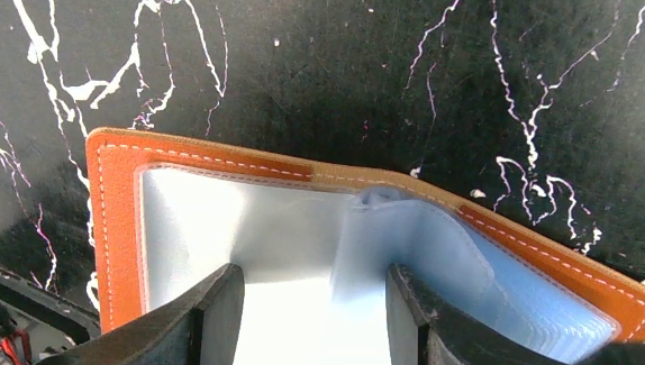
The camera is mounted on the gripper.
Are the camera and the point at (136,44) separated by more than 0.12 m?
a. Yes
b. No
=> a
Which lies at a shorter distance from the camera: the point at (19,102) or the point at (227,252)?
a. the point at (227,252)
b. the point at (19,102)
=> a
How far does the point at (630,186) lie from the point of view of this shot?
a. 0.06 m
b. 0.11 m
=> b
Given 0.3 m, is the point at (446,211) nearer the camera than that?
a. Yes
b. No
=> a
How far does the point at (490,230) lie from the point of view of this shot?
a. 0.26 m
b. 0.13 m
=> b
